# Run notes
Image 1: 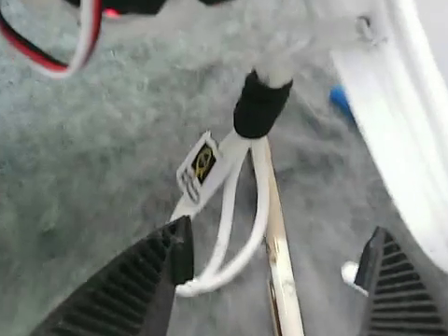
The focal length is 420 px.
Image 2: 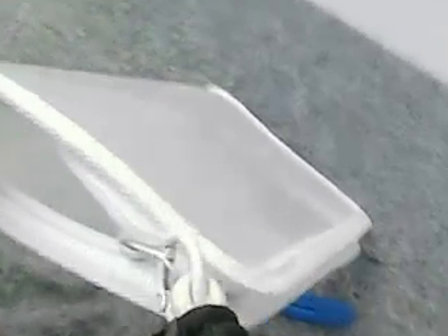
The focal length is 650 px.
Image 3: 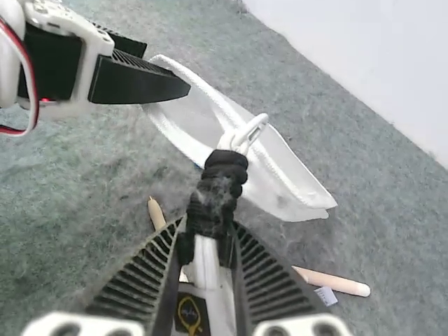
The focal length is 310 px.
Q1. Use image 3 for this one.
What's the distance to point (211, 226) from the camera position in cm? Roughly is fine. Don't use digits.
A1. Twelve centimetres.

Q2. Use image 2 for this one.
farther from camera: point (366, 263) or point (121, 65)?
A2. Point (121, 65).

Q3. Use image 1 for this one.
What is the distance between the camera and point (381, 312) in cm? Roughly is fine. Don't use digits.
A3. Nine centimetres.

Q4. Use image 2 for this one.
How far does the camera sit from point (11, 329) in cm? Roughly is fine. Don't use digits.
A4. Twenty-nine centimetres.

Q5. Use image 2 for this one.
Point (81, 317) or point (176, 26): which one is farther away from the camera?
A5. Point (176, 26).

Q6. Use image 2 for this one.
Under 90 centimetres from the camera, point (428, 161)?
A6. Yes.

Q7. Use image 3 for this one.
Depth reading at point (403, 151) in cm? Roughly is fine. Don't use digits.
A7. Forty-two centimetres.

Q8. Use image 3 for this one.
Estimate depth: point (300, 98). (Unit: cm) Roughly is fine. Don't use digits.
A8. Forty-three centimetres.

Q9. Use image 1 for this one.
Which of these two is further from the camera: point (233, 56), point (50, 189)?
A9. Point (233, 56).

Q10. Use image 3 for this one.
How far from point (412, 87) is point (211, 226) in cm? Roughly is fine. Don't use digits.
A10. Forty-two centimetres.

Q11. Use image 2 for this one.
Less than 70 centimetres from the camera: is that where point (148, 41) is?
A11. Yes.

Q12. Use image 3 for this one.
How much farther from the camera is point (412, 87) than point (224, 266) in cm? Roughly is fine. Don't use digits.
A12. Thirty-one centimetres.

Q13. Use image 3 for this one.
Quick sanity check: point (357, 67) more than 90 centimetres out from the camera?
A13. No.

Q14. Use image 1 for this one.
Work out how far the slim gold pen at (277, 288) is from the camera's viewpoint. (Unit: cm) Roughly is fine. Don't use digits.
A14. Twenty-one centimetres.

